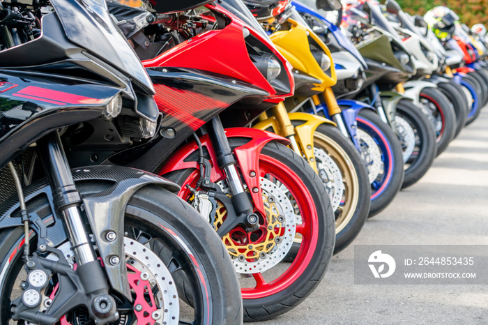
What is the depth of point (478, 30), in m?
13.82
